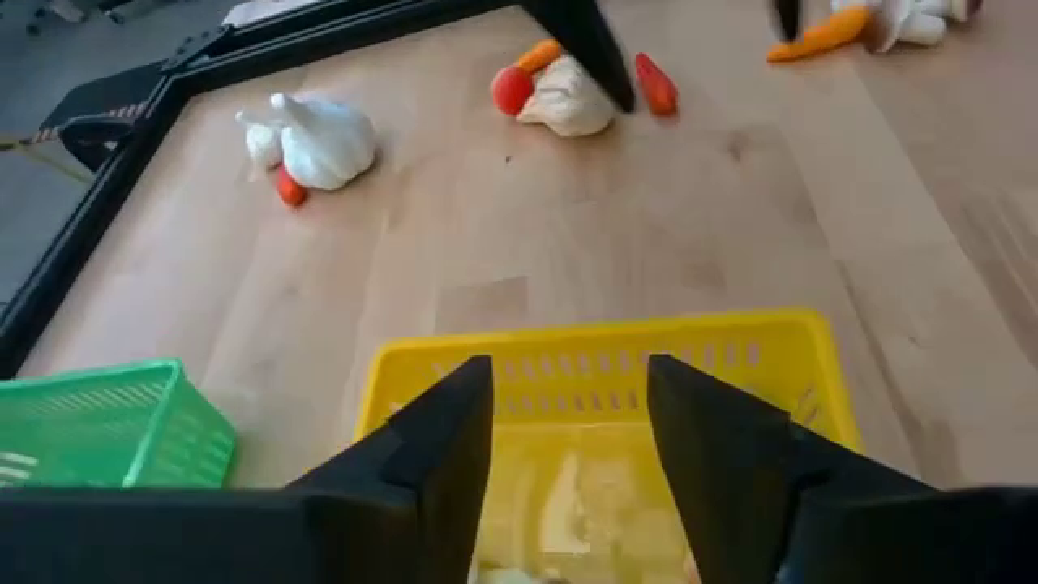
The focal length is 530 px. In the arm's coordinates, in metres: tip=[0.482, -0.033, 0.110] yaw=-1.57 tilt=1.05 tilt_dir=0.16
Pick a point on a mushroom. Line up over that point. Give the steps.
Mushroom: at (899, 23)
Going straight down, the gripper lands at: (628, 526)
Offset right in the picture ≈ 0.178 m
Offset up in the picture ≈ 0.238 m
Picture right, in the arm's axes = (cos(yaw), sin(yaw)) = (cos(-1.57), sin(-1.57)) = (0.001, -1.000)
Picture up, in the arm's axes = (-sin(yaw), cos(yaw)) = (1.000, 0.001)
Move = offset right × picture right + offset up × picture up = 0.178 × (0.001, -1.000) + 0.238 × (1.000, 0.001) = (0.238, -0.178) m
New position = tip + move = (0.482, -0.033) + (0.238, -0.178) = (0.720, -0.211) m
Distance to move = √(0.238² + (-0.178)²) = 0.297 m
Lined up before the move (within 0.02 m)? 0.297 ≥ 0.02, so no
